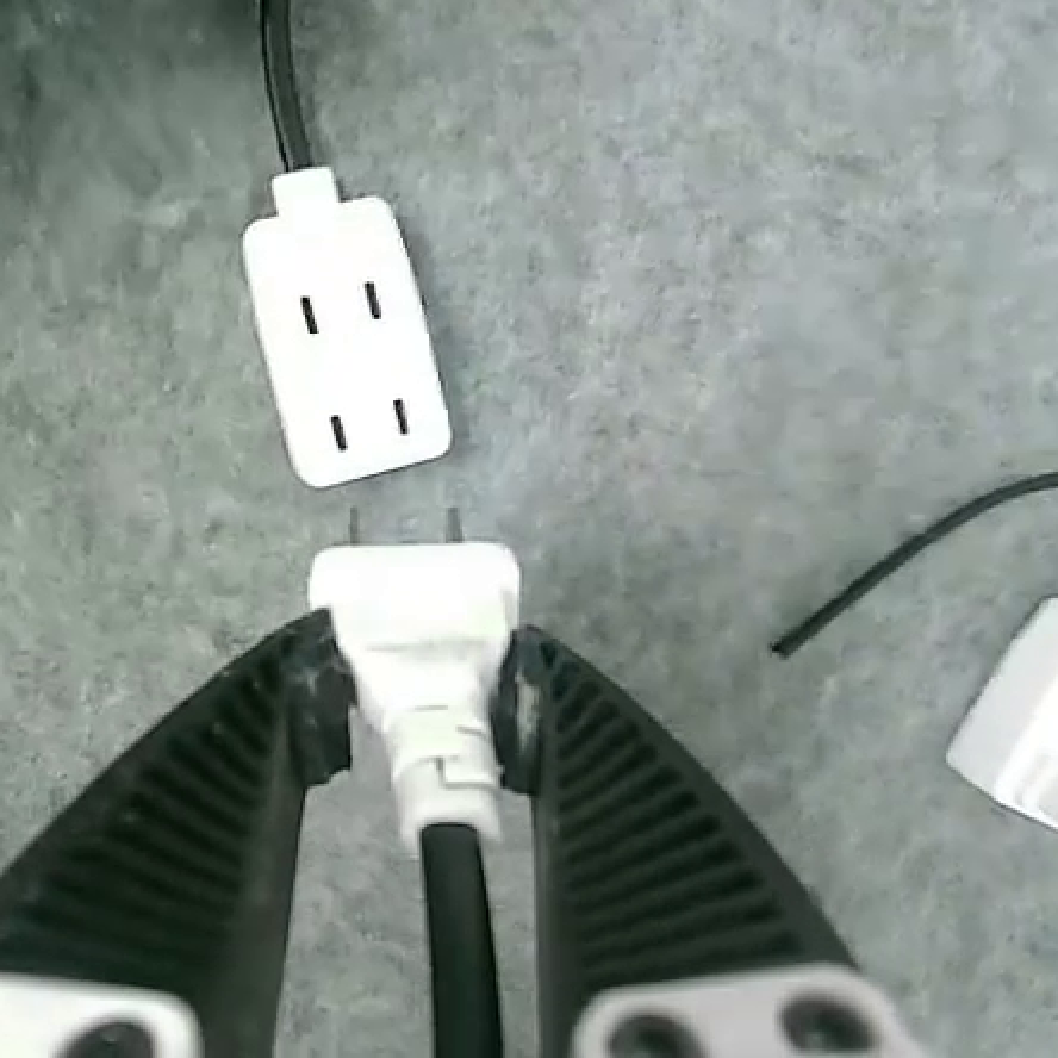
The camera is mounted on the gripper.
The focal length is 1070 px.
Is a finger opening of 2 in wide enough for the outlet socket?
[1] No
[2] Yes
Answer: 2
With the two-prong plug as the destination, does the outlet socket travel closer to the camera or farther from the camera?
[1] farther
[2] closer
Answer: 2
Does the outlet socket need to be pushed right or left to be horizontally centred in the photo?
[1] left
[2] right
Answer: 2
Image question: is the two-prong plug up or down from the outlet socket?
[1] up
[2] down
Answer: 2
